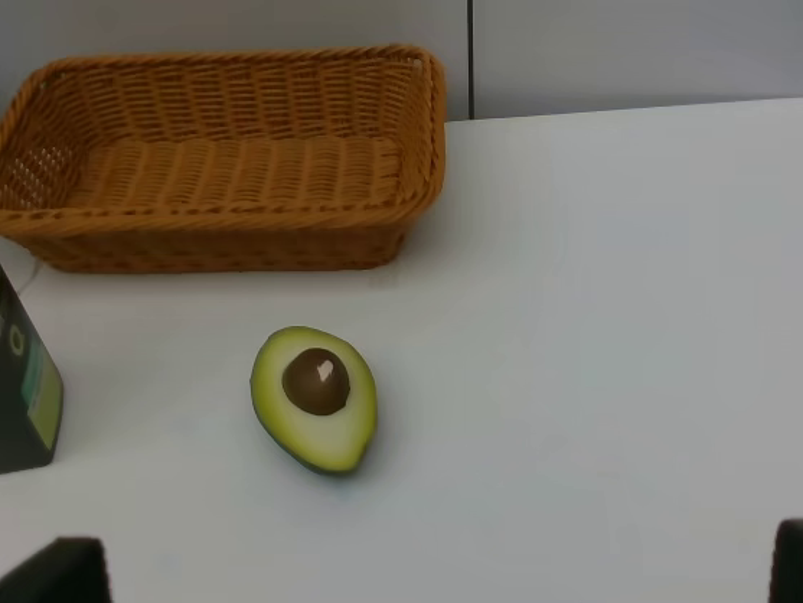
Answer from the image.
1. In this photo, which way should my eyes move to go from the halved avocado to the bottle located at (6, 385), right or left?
Left.
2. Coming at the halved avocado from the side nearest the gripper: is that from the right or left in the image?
Right.
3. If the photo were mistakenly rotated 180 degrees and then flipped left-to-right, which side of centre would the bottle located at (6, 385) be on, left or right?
Left.
